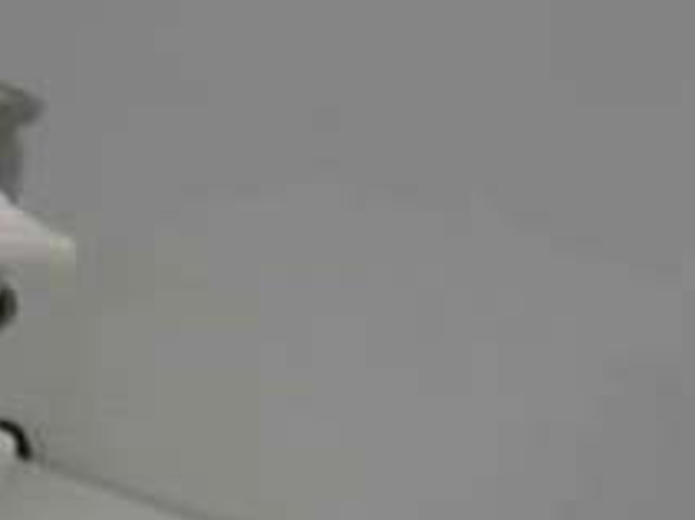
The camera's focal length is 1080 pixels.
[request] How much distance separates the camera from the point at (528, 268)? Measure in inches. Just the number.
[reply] 21.7
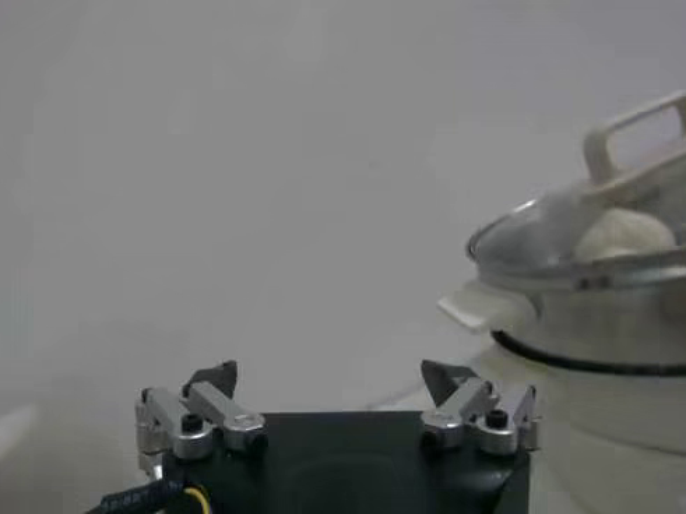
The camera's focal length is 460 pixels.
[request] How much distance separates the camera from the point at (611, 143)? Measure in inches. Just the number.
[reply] 27.5
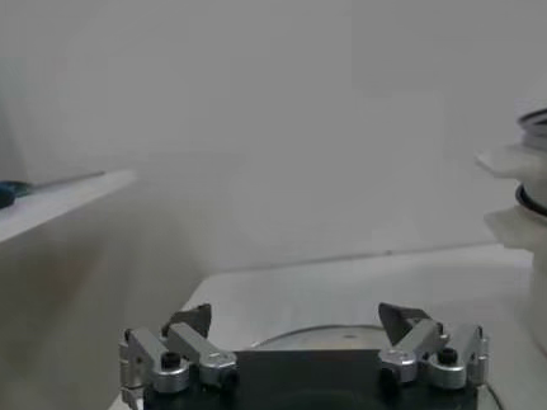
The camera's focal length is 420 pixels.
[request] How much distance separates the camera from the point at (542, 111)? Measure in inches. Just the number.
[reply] 16.7
